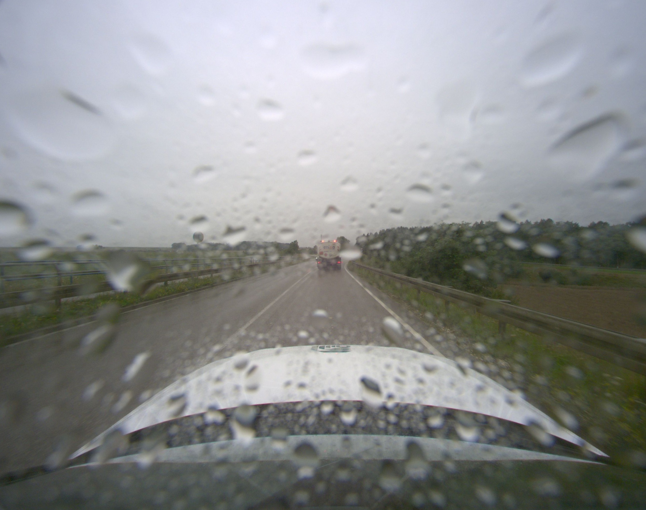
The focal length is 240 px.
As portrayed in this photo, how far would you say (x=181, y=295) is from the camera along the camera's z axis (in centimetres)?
935

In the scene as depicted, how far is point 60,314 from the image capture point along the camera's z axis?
18.7ft

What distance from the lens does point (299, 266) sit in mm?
24063

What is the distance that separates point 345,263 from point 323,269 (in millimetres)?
2297

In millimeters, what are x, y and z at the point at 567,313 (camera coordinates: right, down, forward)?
(39688, 9878, 40051)

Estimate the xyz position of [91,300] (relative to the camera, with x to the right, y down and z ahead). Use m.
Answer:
(-6.71, 1.32, 6.88)

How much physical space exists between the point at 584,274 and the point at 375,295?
105150 millimetres

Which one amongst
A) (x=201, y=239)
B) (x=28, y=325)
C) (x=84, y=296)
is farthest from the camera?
(x=201, y=239)

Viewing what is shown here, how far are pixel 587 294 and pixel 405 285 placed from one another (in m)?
75.9

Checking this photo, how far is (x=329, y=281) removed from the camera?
24021 mm

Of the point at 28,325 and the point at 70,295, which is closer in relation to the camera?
the point at 28,325

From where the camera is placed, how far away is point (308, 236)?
2420cm

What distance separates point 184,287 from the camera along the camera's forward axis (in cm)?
1019

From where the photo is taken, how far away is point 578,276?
7806cm

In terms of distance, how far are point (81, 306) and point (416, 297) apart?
9702 mm

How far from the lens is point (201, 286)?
11383mm

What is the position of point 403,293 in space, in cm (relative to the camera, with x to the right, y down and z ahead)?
(276, 142, 875)

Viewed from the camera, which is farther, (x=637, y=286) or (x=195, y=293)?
(x=637, y=286)

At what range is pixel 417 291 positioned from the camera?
27.3 feet

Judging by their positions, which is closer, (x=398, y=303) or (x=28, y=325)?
(x=28, y=325)

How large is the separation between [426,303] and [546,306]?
5338cm

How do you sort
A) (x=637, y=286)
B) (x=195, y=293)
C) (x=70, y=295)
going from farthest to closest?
1. (x=637, y=286)
2. (x=195, y=293)
3. (x=70, y=295)

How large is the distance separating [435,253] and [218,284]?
1250 centimetres
